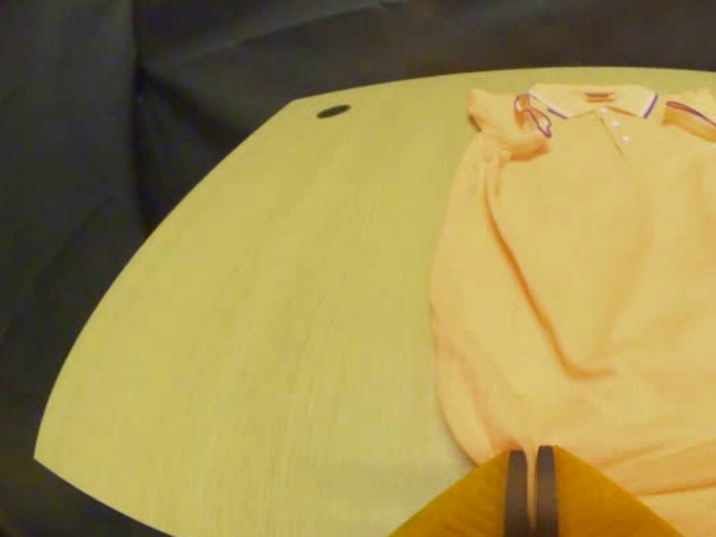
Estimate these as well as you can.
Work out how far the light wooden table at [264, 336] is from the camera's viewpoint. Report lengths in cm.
28.3

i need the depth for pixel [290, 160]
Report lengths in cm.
53.8

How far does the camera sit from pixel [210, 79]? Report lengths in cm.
88.4

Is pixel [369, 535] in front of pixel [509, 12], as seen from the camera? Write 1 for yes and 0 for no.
1

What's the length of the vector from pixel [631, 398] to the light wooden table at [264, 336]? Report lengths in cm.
22.7

